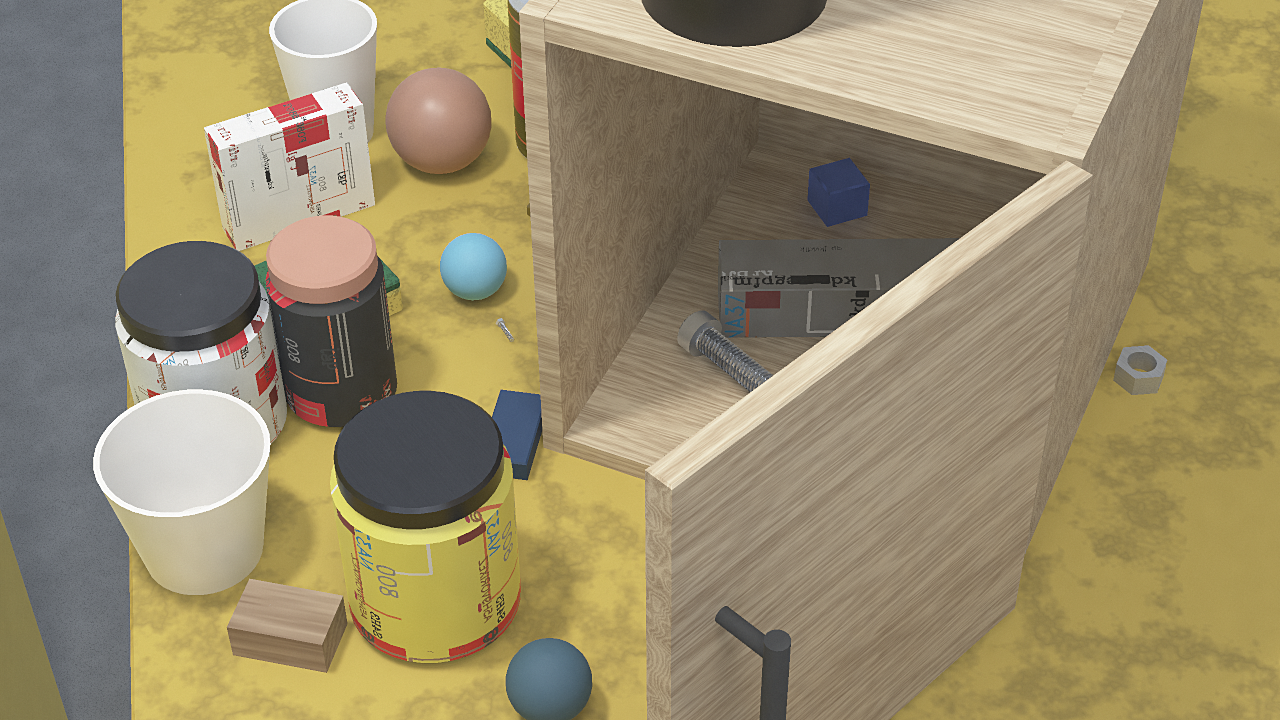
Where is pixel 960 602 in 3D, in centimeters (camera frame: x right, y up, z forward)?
(15.7, -11.9, 105.6)

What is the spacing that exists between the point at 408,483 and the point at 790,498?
0.780 feet

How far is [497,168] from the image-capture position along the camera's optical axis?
1380 millimetres

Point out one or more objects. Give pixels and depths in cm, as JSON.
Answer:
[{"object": "ball", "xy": [473, 266], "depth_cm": 126.3}, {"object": "cup", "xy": [188, 473], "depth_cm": 115.6}]

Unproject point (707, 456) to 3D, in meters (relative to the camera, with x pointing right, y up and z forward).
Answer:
(0.025, -0.036, 0.798)

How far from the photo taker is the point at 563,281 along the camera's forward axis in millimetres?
1120

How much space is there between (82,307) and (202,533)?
163.7 centimetres

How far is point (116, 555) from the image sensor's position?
236.1 cm

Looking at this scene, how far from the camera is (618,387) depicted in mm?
1220

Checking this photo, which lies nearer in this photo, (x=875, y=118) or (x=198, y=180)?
(x=875, y=118)

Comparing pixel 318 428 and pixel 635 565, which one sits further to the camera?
pixel 318 428

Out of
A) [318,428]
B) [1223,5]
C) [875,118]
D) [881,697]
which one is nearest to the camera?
[875,118]

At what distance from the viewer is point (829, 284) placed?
48.21 inches

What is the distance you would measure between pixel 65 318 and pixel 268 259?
1.56 m

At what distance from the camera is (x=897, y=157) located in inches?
52.75

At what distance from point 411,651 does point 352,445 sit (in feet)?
0.38

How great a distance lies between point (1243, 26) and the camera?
1484mm

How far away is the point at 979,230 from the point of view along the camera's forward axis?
34.94 inches
